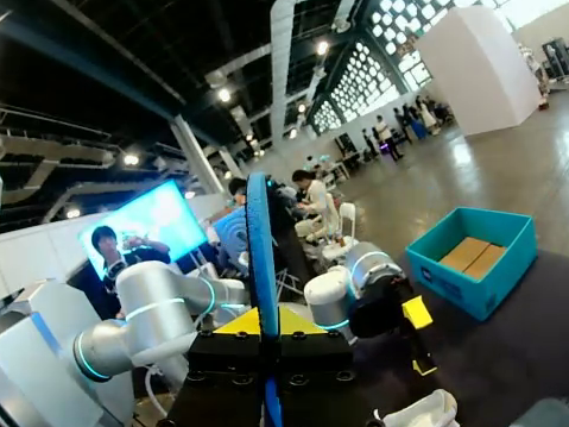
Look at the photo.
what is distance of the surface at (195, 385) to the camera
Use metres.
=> 0.06 metres.
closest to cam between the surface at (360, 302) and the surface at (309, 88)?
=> The surface at (360, 302).
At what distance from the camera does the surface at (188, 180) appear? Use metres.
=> 6.92 metres.
